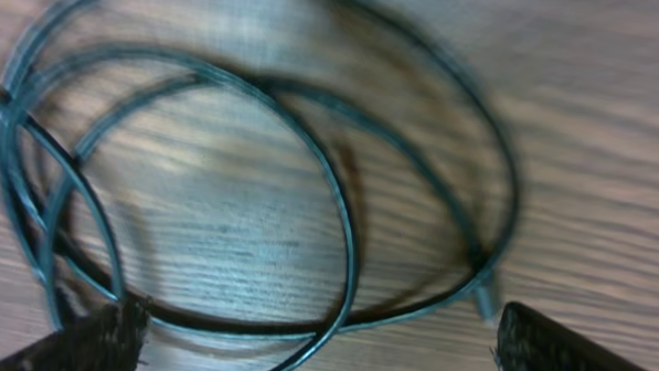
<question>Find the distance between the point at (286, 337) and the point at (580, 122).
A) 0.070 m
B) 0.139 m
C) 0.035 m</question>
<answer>B</answer>
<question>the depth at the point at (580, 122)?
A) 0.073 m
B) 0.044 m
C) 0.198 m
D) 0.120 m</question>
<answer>D</answer>
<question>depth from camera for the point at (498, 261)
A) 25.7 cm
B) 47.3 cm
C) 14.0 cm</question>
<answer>C</answer>
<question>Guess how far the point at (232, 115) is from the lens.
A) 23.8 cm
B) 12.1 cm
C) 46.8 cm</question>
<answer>B</answer>
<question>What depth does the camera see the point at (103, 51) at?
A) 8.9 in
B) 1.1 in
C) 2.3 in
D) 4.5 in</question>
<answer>D</answer>
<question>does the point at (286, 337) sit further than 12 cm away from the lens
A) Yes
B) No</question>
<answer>A</answer>
